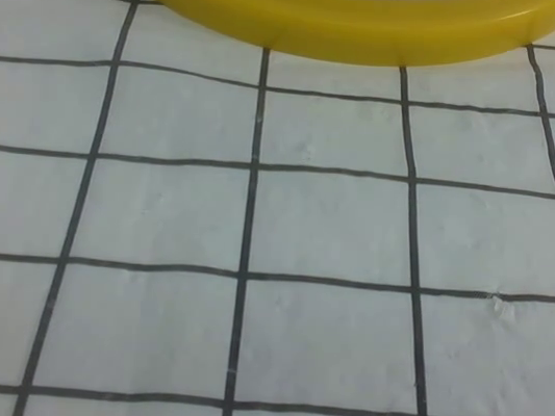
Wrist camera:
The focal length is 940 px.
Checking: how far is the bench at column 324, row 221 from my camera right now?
10.7in
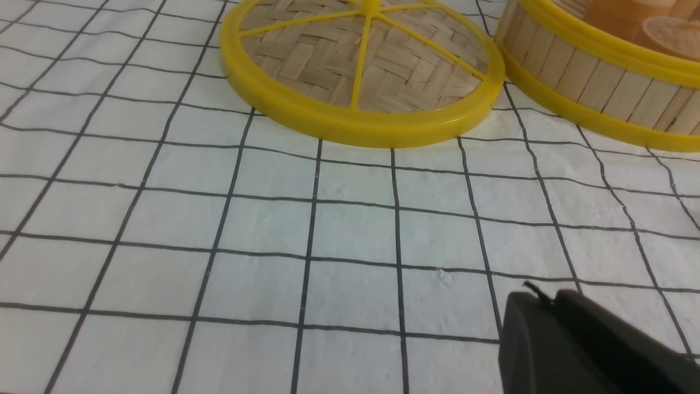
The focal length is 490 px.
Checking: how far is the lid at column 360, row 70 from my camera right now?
13.4in
